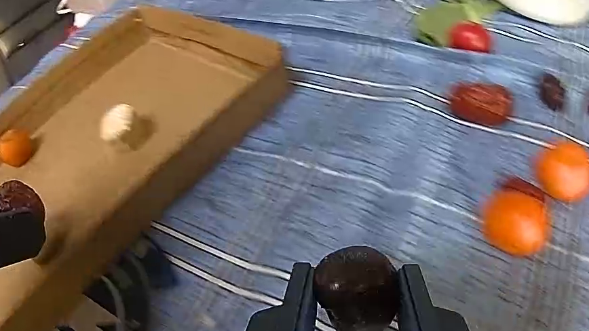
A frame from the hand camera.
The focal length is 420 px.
Input: which direction does the dark plum-like fruit at pixel (355, 281) need to be dragged to reach the white bowl at pixel (569, 3), right or left?
Output: right
Input: What depth direction, closer to the camera or farther from it, takes the white bowl at pixel (569, 3) to the dark plum-like fruit at pixel (355, 281)?
Output: closer
Input: Based on the image, is the dark plum-like fruit at pixel (355, 281) more than 0.4 inches across?
Output: yes
Input: Which direction on screen, down or up, brings the white bowl at pixel (569, 3) to the dark plum-like fruit at pixel (355, 281)?
Output: down
